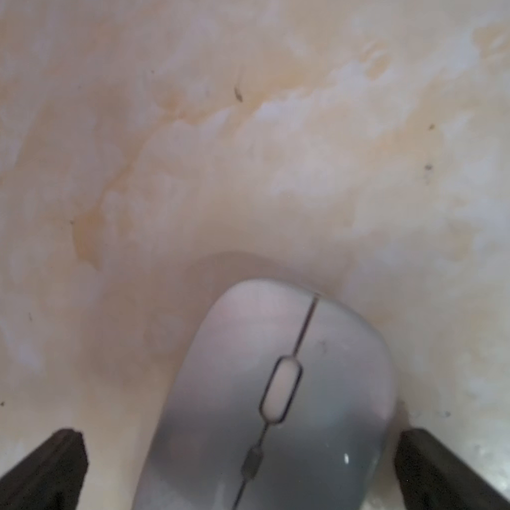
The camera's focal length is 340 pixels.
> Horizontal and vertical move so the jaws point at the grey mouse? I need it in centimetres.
1.0 cm to the right and 0.9 cm up.
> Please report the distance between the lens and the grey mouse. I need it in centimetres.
About 9.0 cm.
